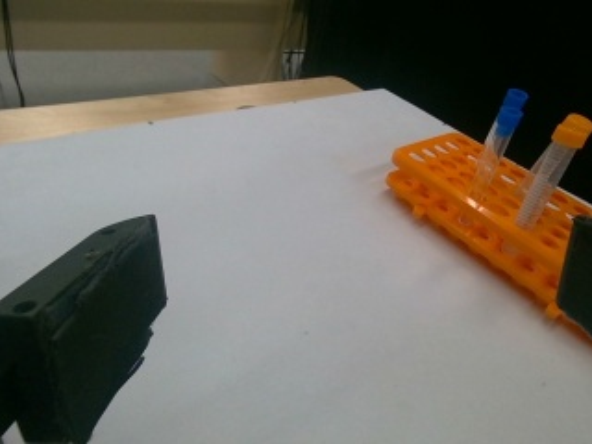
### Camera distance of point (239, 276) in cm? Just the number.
28.5

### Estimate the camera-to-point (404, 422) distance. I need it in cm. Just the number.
22.4

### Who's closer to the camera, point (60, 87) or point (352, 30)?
point (352, 30)

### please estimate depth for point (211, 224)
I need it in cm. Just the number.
32.2

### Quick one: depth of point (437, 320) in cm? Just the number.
28.8

